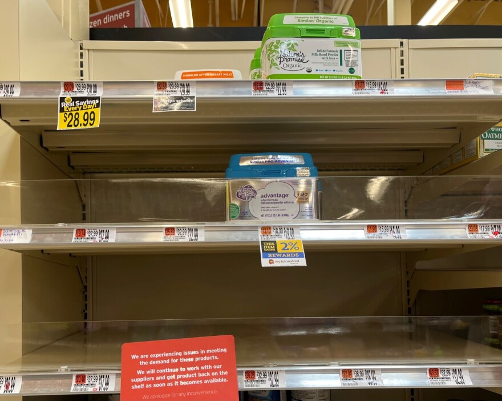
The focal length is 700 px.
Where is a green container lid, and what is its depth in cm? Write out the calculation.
Location: (311, 26)
Edges: (267, 26), (358, 29)
Apparent size = √((358 − 267)² + (29 − 26)²) = 91 px
Physical size ≈ 15.9 cm
Depth = focal length × physical size ÷ apparent size = 700 × 15.9 ÷ 91 = 122.3 cm
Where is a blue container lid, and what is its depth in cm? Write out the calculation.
Location: (271, 165)
Edges: (229, 165), (314, 165)
Apparent size = 314 − 229 = 85 px
Physical size ≈ 14.9 cm
Depth = focal length × physical size ÷ apparent size = 700 × 14.9 ÷ 85 = 122.7 cm
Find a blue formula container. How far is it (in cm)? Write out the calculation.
Location: (272, 187)
Edges: (226, 187), (318, 188)
Apparent size = √((318 − 226)² + (188 − 187)²) = 92 px
Physical size ≈ 15.7 cm
Depth = focal length × physical size ÷ apparent size = 700 × 15.7 ÷ 92 = 119.5 cm
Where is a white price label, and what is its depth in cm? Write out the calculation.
Location: (469, 86)
Edges: (445, 86), (493, 86)
Apparent size = 493 − 445 = 48 px
Physical size ≈ 8.1 cm
Depth = focal length × physical size ÷ apparent size = 700 × 8.1 ÷ 48 = 118.1 cm
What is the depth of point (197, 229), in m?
1.18
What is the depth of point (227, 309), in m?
1.61
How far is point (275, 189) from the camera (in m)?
1.21
